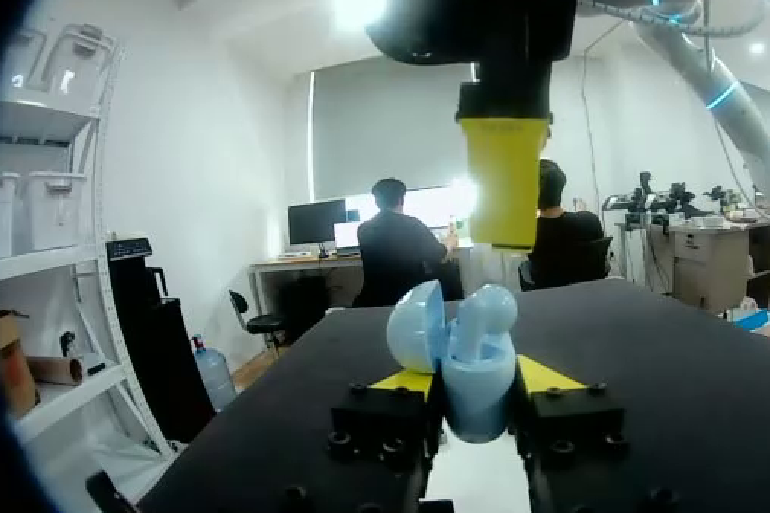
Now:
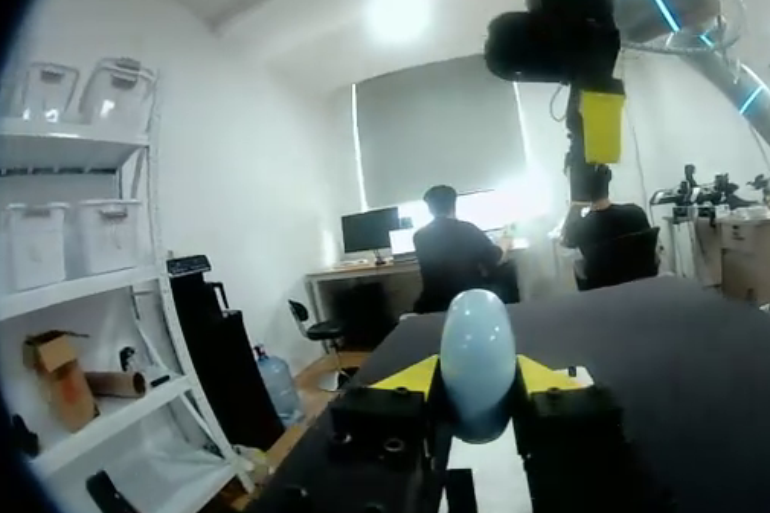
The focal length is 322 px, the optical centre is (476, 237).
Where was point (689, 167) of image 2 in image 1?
[645, 174]
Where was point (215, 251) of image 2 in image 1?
[159, 234]
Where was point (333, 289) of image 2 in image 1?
[276, 281]
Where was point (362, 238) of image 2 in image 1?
[307, 230]
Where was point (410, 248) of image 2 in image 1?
[354, 242]
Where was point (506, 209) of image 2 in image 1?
[453, 207]
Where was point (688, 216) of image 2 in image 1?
[641, 222]
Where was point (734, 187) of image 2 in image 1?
[690, 196]
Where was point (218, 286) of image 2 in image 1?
[158, 271]
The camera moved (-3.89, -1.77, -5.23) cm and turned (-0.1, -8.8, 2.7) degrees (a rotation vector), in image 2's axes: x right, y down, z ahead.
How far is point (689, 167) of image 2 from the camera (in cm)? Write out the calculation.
Same point in image 1: (645, 174)
Lens distortion: too large to triangulate
Estimated depth ~ 182.1 cm
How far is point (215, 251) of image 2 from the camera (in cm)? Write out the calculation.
Same point in image 1: (159, 234)
Lens distortion: too large to triangulate
Estimated depth ~ 143.3 cm
